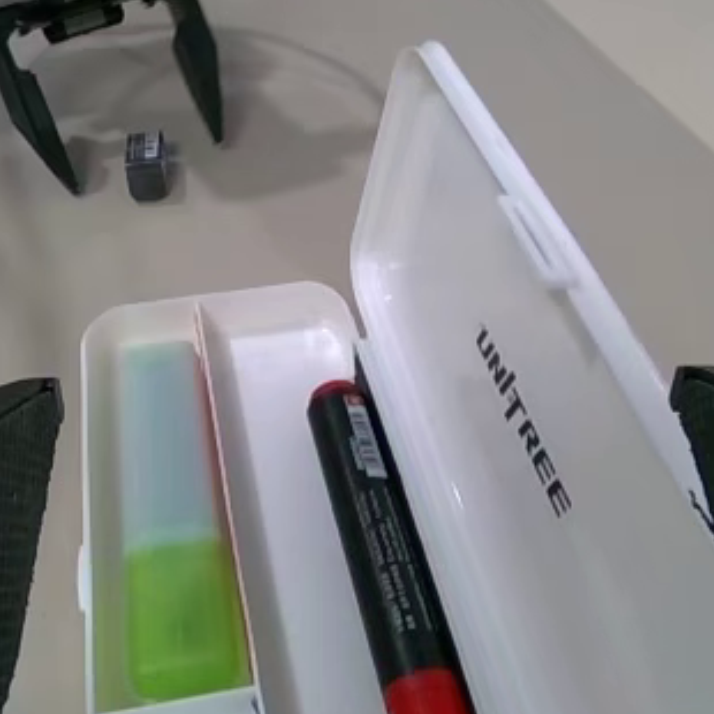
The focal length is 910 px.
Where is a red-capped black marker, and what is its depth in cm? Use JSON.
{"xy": [429, 710], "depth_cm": 19.7}
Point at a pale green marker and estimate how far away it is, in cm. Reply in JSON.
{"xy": [183, 609], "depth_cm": 21.7}
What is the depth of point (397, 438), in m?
0.25
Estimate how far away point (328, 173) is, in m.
0.37
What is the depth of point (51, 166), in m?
0.36
